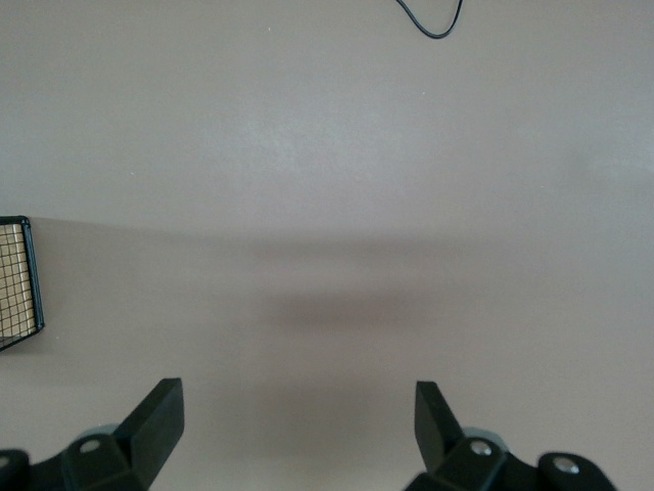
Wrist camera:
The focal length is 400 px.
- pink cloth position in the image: can't see any pink cloth
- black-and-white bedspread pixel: black-and-white bedspread not found
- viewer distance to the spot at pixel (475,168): 51.4 cm
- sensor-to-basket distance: 51.0 cm
